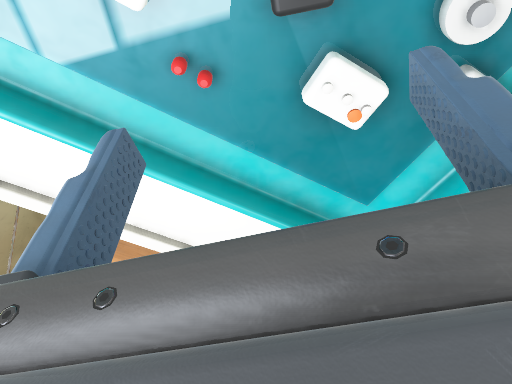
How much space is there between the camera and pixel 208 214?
22.70 inches

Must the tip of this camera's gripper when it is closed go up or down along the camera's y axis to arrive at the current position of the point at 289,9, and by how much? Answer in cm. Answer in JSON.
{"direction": "up", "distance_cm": 14.0}

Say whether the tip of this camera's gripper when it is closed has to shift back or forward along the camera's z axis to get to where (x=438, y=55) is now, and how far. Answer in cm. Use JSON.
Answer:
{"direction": "back", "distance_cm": 2.6}

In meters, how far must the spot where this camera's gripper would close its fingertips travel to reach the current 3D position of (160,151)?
0.358

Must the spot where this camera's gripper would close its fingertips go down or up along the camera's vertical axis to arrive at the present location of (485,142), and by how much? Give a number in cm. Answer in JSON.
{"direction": "down", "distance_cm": 1.9}

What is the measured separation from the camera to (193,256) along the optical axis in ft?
0.228

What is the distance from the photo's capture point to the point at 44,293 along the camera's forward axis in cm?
7.3

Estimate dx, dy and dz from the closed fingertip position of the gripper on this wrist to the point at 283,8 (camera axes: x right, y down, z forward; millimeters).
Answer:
(23, -140, 203)

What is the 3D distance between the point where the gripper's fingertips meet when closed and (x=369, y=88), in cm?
28.7

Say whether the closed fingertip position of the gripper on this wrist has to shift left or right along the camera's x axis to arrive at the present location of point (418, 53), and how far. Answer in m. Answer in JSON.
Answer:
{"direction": "right", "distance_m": 0.053}

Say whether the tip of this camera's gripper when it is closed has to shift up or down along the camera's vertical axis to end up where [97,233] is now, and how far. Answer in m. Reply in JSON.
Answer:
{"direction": "down", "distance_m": 0.044}

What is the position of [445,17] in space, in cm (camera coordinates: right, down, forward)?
(18.4, -17.0, 36.6)

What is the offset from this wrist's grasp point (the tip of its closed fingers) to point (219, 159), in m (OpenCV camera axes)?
(-0.051, -0.012, 0.350)

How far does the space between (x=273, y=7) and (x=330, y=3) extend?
2.09 inches

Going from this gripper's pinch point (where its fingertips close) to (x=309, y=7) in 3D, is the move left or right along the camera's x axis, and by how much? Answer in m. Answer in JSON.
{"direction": "right", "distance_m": 0.047}

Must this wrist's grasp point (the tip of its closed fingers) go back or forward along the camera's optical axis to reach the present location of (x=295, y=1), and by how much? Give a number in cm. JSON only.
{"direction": "forward", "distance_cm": 19.9}

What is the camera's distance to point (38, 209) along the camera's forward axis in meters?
0.541

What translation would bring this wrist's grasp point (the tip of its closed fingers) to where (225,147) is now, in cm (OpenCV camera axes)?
(-4.3, -2.6, 33.8)
